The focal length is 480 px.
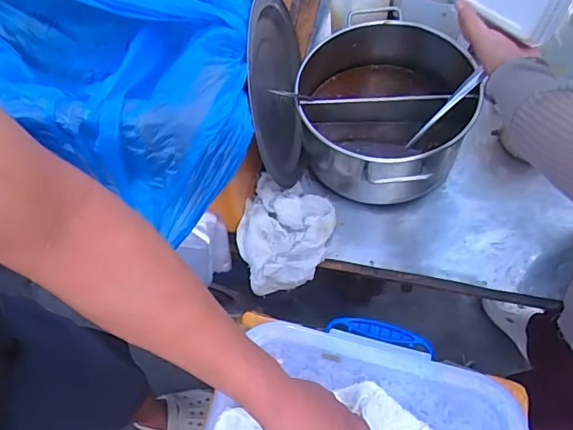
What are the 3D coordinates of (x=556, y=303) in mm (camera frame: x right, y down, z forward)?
(448, 148, 791)

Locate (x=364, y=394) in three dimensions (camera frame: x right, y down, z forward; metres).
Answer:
(0.091, 0.211, 0.553)

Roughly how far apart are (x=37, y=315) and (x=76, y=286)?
25.9 centimetres

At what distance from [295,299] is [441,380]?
1.609ft

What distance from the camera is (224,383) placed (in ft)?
1.383

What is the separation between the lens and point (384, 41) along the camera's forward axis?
90.1cm

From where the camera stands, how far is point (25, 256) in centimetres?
33.7

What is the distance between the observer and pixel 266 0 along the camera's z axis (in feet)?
2.526

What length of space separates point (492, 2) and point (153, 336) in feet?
1.839

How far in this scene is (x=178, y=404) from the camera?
1268 millimetres

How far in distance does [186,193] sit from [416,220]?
456mm

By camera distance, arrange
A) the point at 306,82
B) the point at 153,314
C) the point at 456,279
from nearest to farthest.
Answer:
the point at 153,314, the point at 456,279, the point at 306,82

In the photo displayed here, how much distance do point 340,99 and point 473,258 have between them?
36.0cm

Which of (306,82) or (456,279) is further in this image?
(306,82)

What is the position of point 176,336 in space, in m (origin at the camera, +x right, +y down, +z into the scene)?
(-0.092, 0.102, 0.394)

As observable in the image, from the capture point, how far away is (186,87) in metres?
0.581

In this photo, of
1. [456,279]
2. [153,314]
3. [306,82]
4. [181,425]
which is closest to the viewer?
[153,314]

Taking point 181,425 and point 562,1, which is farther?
point 181,425

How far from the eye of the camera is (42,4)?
893 mm

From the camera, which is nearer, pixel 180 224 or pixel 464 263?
pixel 180 224

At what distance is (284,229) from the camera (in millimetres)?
810

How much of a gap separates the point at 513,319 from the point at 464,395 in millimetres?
888

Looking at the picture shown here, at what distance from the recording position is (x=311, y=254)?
81.6 cm
